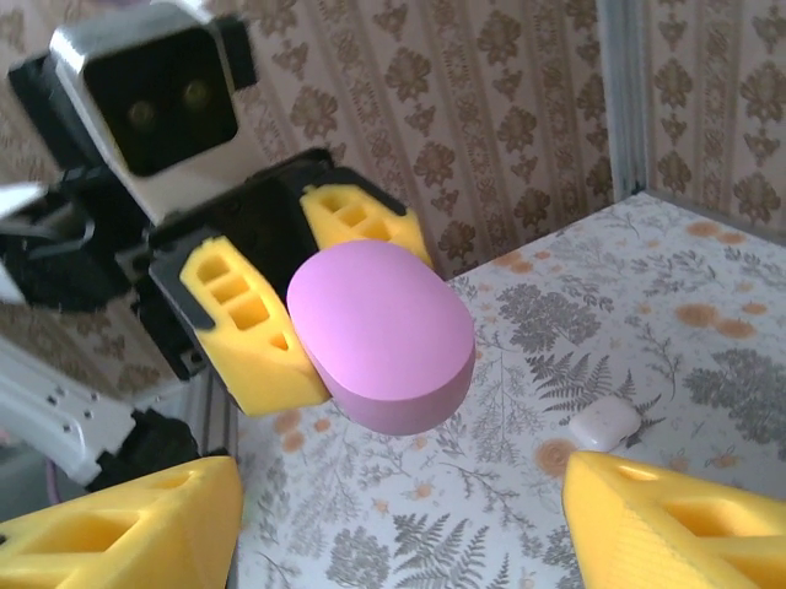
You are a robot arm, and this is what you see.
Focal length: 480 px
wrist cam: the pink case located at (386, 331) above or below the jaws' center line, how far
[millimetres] Nudge it 14 millimeters up.
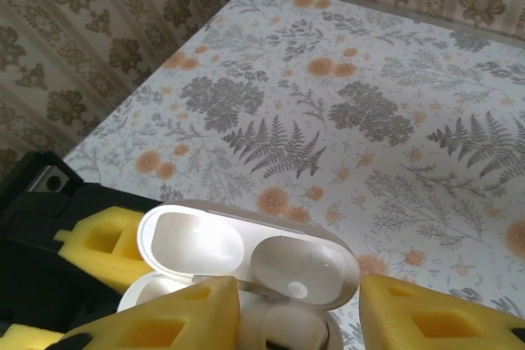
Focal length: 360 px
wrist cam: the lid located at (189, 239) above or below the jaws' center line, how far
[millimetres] Nudge it 11 millimeters up.
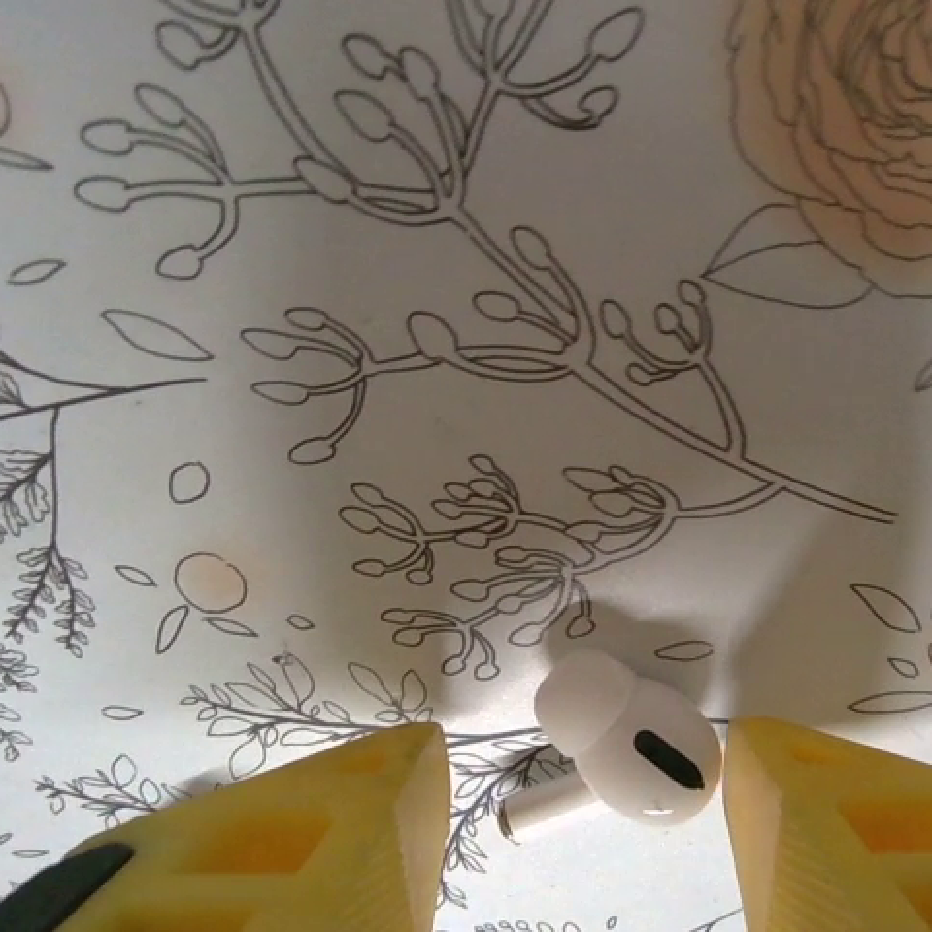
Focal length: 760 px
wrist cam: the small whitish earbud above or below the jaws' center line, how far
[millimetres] Nudge it 6 millimeters up.
